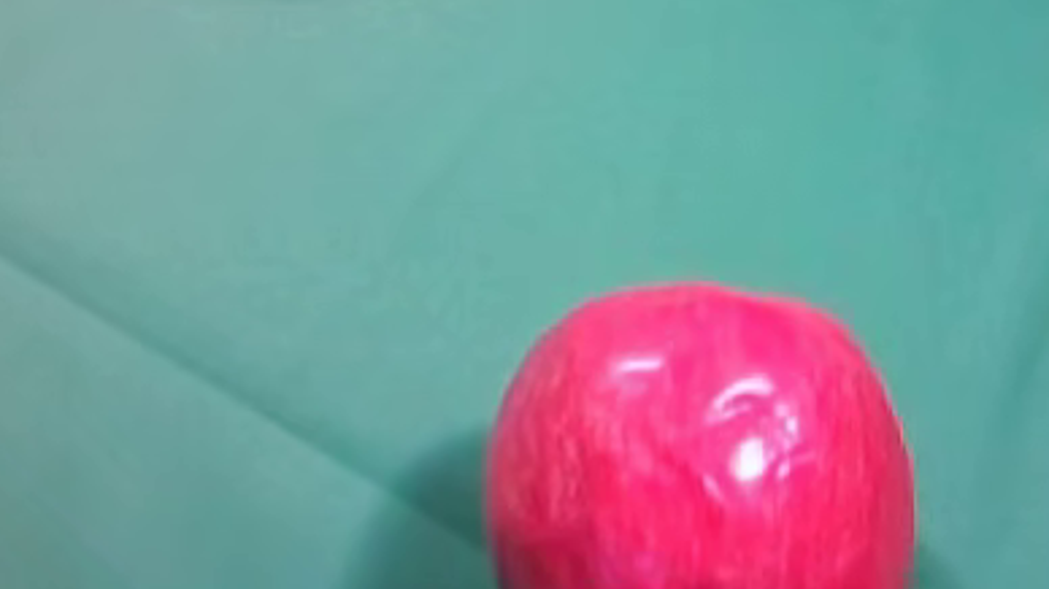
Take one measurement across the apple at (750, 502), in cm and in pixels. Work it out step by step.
Actual span ≈ 7.1 cm
Edges: (488, 502), (912, 502)
Span in the image = 912 - 488 = 424 px
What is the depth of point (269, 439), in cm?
28.0
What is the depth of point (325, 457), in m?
0.279
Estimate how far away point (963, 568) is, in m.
0.278
